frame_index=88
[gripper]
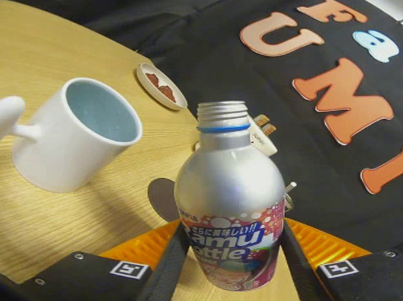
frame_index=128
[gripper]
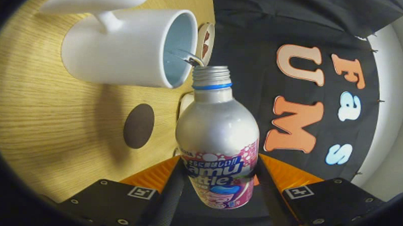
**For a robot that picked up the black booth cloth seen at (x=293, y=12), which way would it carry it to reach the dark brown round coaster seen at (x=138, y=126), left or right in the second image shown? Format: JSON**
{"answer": "left"}

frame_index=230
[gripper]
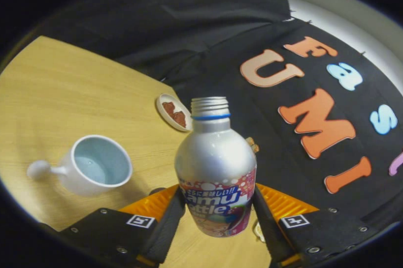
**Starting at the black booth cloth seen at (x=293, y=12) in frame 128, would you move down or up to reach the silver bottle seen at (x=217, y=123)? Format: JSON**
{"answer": "down"}

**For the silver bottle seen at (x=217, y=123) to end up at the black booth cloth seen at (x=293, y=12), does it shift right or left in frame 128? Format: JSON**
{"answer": "right"}

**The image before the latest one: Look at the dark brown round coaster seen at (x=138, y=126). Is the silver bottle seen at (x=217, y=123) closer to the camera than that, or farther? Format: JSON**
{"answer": "closer"}

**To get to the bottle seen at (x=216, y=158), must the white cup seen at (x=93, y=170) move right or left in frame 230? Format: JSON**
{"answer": "right"}

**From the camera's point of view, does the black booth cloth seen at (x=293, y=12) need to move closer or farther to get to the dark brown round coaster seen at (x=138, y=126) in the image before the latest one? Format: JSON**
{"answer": "closer"}

